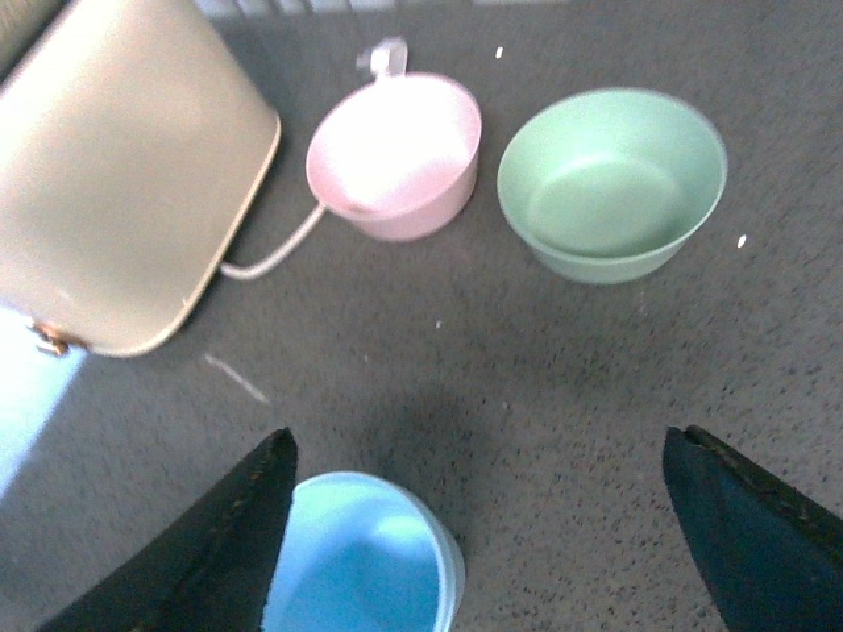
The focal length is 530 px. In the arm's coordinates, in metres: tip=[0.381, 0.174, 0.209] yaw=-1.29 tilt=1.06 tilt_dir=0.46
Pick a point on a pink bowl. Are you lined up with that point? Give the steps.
Pink bowl: pixel (393, 152)
Spot straight below the gripper: (546, 545)
Offset right in the image ≈ -0.082 m
Offset up in the image ≈ 0.265 m
Image right, in the arm's axes = (cos(yaw), sin(yaw)) = (cos(-1.29), sin(-1.29)) = (0.277, -0.961)
Image up, in the arm's axes = (-sin(yaw), cos(yaw)) = (0.961, 0.277)
Move = offset right × image right + offset up × image up = -0.082 × (0.277, -0.961) + 0.265 × (0.961, 0.277) = (0.232, 0.152) m
New position = tip + move = (0.381, 0.174) + (0.232, 0.152) = (0.613, 0.326) m
Length of the move = √(0.232² + 0.152²) = 0.277 m
Lined up (within 0.02 m)? 0.277 ≥ 0.02, so no
